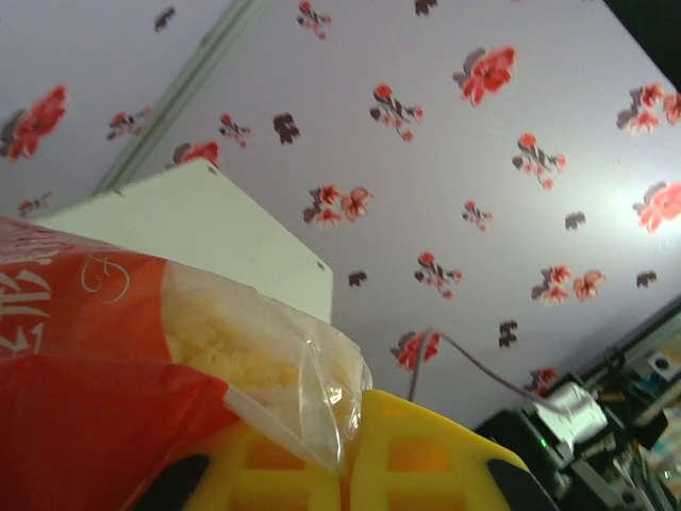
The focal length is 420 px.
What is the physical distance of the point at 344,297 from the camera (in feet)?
2.96

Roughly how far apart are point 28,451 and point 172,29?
69.6cm

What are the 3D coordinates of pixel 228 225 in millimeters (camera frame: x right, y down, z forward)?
(-102, -27, 378)

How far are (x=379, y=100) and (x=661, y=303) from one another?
2.400 ft

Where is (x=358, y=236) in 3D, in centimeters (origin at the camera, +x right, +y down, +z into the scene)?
(3.6, -3.8, 86.2)

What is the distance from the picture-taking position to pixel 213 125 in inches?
31.46

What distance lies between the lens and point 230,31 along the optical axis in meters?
0.72

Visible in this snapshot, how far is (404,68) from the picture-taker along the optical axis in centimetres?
76.1

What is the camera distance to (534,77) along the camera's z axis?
2.487 ft

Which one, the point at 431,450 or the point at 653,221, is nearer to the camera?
the point at 431,450

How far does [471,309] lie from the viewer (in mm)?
902

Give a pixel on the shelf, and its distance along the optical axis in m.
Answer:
(213,224), 0.358 m

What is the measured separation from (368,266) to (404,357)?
0.23 meters

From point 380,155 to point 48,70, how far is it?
1.749ft

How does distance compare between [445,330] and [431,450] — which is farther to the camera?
[445,330]

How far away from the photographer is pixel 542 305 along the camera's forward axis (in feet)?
2.93

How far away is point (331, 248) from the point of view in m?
0.87

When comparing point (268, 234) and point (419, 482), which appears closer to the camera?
point (419, 482)
